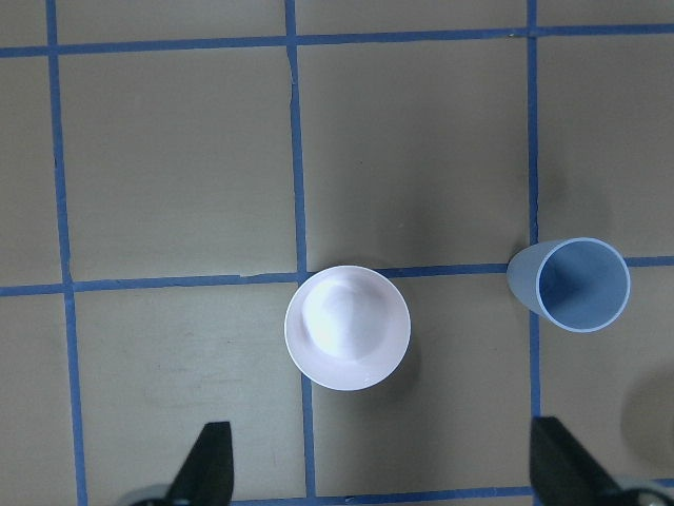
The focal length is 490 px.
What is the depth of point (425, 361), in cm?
49.7
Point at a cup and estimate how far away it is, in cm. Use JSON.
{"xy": [572, 281], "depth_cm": 46.7}
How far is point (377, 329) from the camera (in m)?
0.485
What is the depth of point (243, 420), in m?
0.496
